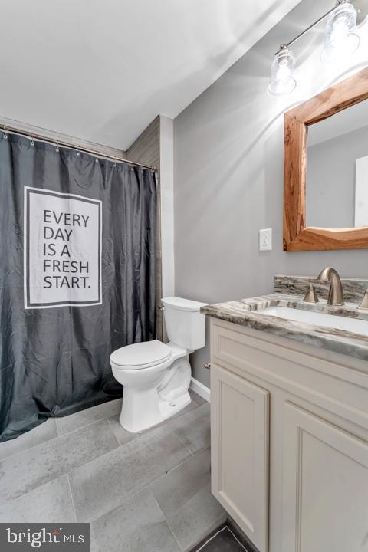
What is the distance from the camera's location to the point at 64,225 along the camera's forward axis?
1621 mm

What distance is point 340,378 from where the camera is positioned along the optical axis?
0.53 m

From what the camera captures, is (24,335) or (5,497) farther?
(24,335)

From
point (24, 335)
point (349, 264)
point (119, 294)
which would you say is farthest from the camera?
point (119, 294)

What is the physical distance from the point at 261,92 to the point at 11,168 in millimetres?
1567

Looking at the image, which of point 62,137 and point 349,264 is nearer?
point 349,264

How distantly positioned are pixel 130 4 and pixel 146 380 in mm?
1988

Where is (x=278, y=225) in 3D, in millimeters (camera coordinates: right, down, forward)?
(504, -271, 1207)

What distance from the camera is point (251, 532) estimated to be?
771mm

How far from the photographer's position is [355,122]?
92cm

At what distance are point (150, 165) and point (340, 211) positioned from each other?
65.5 inches

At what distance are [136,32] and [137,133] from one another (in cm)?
99

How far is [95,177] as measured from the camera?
173cm

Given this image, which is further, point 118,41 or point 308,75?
point 118,41

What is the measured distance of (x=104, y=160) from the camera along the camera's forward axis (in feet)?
5.77

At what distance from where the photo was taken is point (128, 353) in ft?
4.92

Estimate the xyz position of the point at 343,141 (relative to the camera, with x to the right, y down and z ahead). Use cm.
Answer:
(67, -57, 96)

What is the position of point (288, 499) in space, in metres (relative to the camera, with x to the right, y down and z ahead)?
(0.30, 0.64, 0.65)

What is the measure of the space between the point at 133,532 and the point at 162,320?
4.13 ft

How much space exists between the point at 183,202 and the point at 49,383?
5.54ft

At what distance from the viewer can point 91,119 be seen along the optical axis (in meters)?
1.96

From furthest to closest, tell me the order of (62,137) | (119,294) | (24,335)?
(62,137)
(119,294)
(24,335)

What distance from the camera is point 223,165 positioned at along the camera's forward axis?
1.50m
